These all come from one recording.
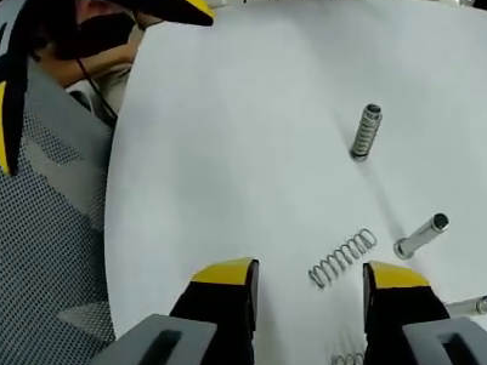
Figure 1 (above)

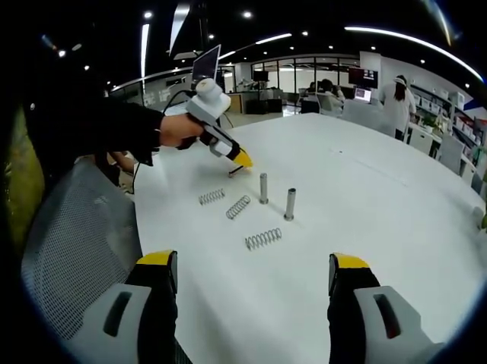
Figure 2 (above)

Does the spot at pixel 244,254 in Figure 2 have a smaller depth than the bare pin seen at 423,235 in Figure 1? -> No.
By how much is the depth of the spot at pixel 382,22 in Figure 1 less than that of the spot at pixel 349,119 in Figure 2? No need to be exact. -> 0.60 meters.
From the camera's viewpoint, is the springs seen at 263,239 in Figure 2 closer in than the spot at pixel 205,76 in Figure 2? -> Yes.
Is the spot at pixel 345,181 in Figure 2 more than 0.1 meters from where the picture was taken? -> Yes.
